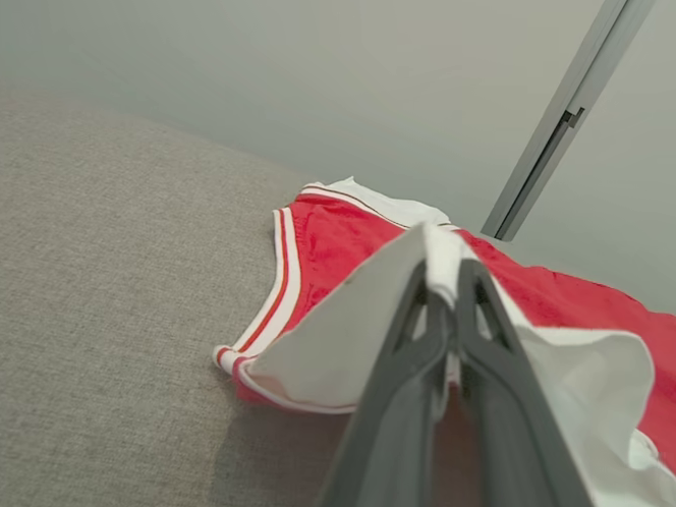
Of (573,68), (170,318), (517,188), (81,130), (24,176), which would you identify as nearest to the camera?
(170,318)

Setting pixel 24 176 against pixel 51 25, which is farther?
pixel 51 25

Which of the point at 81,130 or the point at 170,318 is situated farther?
the point at 81,130

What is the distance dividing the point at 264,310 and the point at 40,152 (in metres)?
0.209

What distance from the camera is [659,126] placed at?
69.6 cm

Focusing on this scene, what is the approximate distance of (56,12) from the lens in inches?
26.79

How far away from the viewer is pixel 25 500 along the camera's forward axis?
20.6cm

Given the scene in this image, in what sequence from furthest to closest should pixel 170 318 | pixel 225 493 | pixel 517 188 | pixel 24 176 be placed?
1. pixel 517 188
2. pixel 24 176
3. pixel 170 318
4. pixel 225 493

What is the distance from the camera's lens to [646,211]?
77.6cm

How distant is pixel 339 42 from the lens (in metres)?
0.678

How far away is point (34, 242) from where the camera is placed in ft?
1.015

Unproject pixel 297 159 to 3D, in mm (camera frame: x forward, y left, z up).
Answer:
(772, 58, 140)

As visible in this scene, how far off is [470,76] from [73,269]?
1.860ft

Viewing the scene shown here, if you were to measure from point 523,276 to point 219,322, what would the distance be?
266 millimetres

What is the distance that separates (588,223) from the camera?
2.641ft

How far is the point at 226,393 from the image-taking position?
259mm

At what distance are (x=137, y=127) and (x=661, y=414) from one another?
48.3cm

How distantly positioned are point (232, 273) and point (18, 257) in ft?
0.340

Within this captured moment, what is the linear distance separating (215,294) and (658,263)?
0.822 meters

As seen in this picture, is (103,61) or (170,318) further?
(103,61)

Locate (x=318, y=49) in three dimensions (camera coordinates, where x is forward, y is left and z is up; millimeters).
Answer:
(684, 29, 276)

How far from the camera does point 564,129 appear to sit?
0.725m

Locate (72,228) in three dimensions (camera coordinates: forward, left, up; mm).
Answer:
(328, 148, 16)
